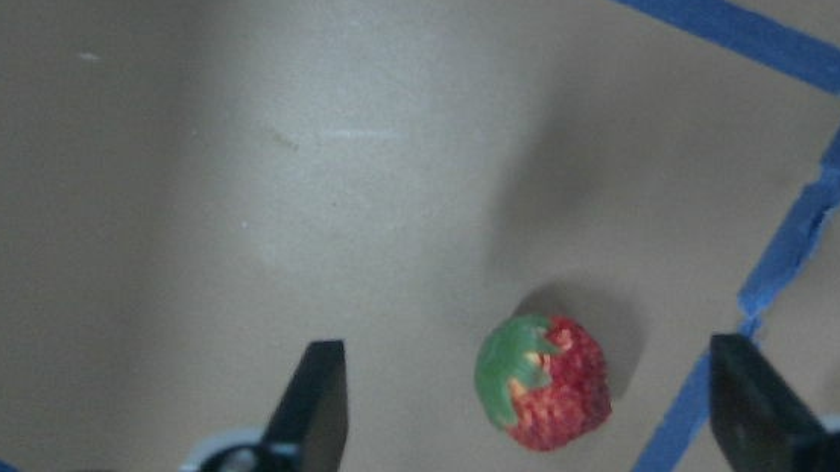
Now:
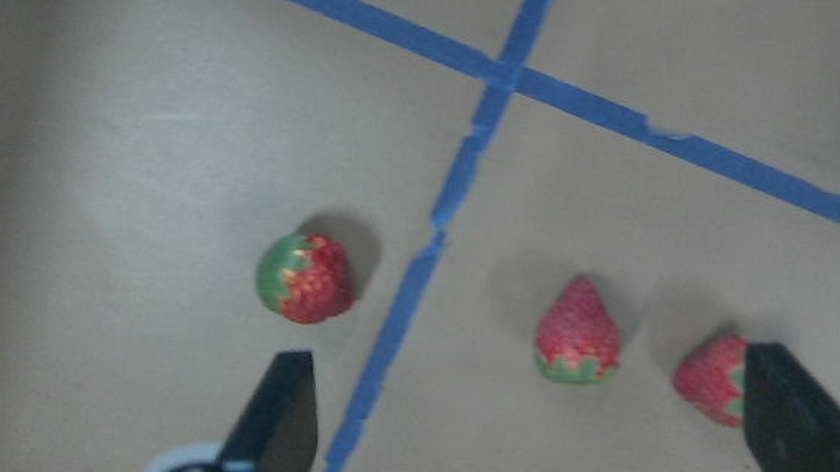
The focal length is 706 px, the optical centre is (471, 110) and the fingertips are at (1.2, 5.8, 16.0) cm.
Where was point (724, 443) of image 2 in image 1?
out of view
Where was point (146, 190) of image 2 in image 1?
[330, 230]
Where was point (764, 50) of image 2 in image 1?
out of view
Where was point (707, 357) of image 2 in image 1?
out of view
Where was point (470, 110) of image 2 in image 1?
[820, 143]
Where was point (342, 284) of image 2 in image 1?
[594, 409]
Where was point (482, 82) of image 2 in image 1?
out of view
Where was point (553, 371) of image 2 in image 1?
out of view
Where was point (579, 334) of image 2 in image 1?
out of view
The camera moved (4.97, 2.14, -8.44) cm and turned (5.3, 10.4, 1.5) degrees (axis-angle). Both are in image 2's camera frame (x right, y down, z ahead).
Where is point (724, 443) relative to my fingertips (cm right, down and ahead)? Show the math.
Match in image 1: out of view, so can't triangulate
Depth ≈ 27.5 cm
Right of the camera = (x − centre x) × depth / focal length = (724 − 471) × 27.5 / 706 = 9.9 cm
Down from the camera = (y − centre y) × depth / focal length = (443 − 110) × 27.5 / 706 = 13.0 cm
Offset = (right, down, depth) − fingertips = (9.9, 13.0, 27.5) − (1.2, 5.8, 16.0) = (8.7, 7.2, 11.5) cm
If I closed now, would that point be between the fingertips? no
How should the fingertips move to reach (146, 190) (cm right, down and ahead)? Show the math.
Match in image 1: (330, 230)
Lens distortion: small
With the camera's turn undone = (330, 230) rotated by (-5.3, -10.4, -1.5) degrees = (190, 313)
Parallax in y = 313 − 190 = 123 px
Pixels from centre = 313 − 110 = 203 px
Depth = (focal length × move down − pixels from centre × move ahead) / parallax = (706 × 2.14 − 203 × (-8.44)) / 123 = (1510.84 − (-1713.32)) / 123 = 3224.16 / 123 = 26.2 cm
Right of the camera = (x − centre x) × depth / focal length = (146 − 471) × 26.2 / 706 = -12.1 cm
Down from the camera = (y − centre y) × depth / focal length = (190 − 110) × 26.2 / 706 = 3.0 cm
Offset = (right, down, depth) − fingertips = (-12.1, 3.0, 26.2) − (1.2, 5.8, 16.0) = (-13.3, -2.8, 10.2) cm
If I closed now, would that point be between the fingertips? no
